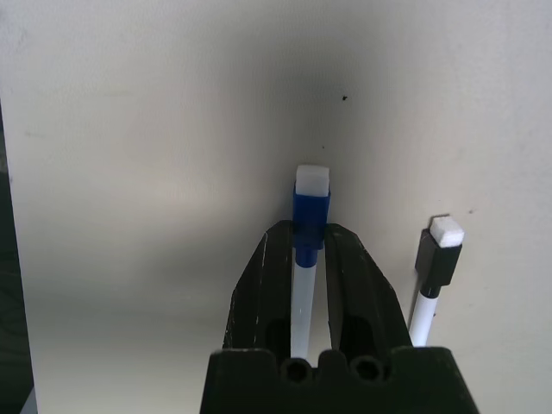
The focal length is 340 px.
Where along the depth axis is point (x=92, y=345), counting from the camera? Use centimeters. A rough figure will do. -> 15 cm
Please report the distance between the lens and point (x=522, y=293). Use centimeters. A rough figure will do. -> 16 cm
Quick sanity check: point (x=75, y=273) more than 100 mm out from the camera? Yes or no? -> Yes
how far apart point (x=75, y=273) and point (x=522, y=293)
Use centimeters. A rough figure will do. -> 20 cm
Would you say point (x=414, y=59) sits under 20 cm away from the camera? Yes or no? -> Yes
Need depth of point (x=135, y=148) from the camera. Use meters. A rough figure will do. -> 0.10 m
